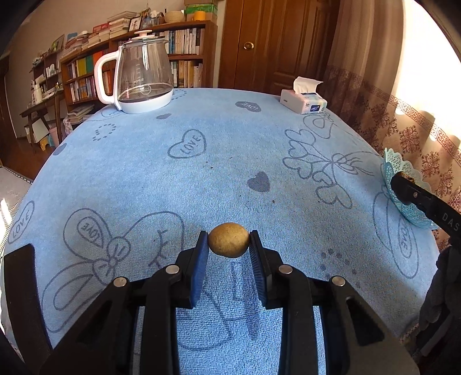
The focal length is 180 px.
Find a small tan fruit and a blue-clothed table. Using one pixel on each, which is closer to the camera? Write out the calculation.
Small tan fruit: at (228, 239), depth: about 11.1 cm
Blue-clothed table: at (219, 161), depth: about 24.7 cm
Depths: 11.1 < 24.7
Closer: small tan fruit
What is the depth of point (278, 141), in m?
0.304
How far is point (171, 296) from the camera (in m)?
0.063
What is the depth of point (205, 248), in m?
0.105
